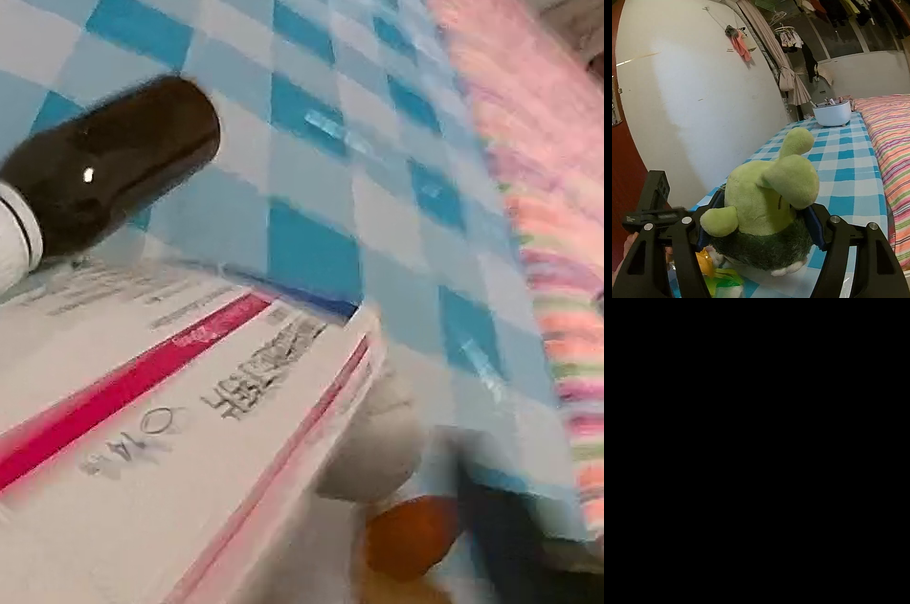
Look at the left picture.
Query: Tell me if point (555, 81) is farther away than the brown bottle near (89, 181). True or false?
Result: True
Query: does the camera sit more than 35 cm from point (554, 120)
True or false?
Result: True
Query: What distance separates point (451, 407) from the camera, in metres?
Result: 0.288 m
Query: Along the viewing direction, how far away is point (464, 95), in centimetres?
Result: 57.0 cm
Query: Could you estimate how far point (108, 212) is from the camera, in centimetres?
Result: 18.1 cm
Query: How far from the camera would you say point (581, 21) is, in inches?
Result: 97.5 in
